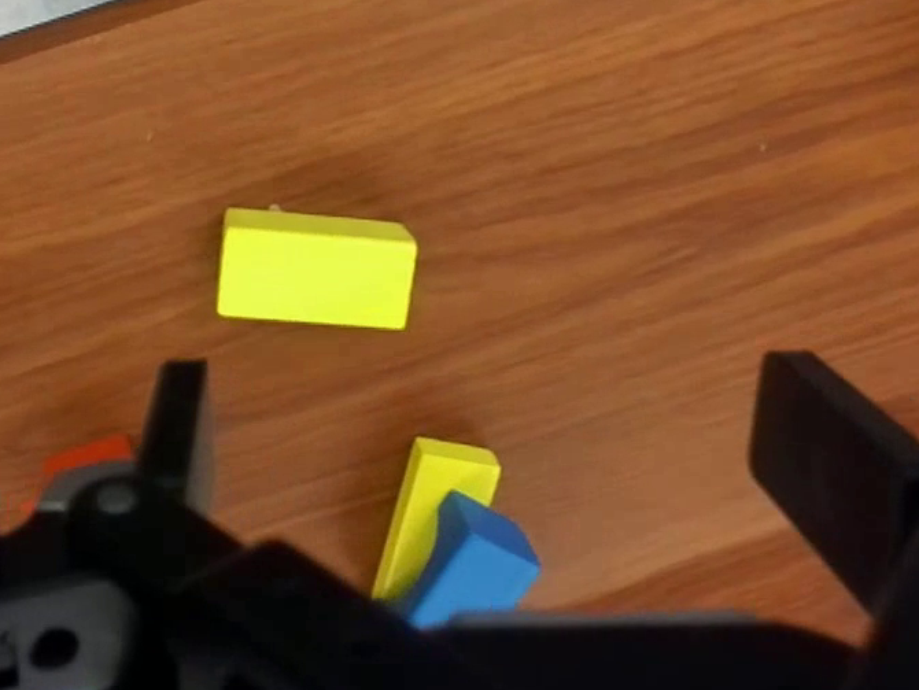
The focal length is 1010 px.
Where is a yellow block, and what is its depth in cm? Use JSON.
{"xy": [313, 268], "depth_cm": 29.5}
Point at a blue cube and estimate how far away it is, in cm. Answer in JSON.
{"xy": [484, 565], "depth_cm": 34.3}
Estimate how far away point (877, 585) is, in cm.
13.0
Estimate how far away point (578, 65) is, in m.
0.328
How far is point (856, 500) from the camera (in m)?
0.132
